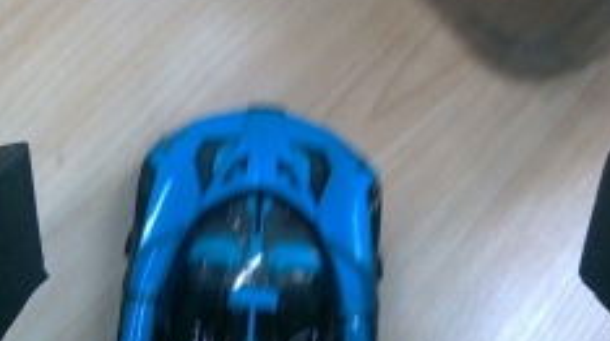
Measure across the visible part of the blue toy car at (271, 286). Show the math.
True size ≈ 6.3 cm
Edges: (125, 281), (377, 291)
Apparent size = √((377 - 125)² + (291 - 281)²) = 252 px
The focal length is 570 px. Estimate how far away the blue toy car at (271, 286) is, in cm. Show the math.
Distance = focal length × true size / apparent size = 570 × 6.3 / 252 = 14.2 cm
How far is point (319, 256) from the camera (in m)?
0.142
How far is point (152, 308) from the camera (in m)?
0.135
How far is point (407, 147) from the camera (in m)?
0.190
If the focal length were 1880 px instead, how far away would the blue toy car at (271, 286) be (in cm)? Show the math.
Distance = focal length × true size / apparent size = 1880 × 6.3 / 252 = 47.0 cm
